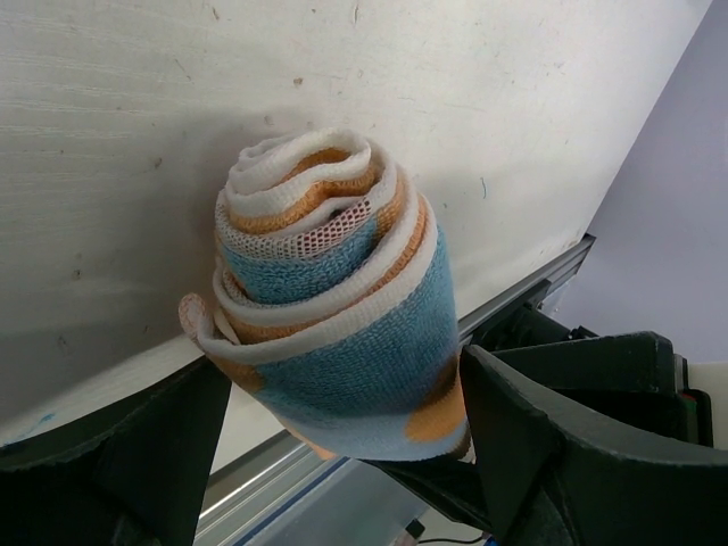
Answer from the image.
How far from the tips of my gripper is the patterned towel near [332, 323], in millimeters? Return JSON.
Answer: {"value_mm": 52}
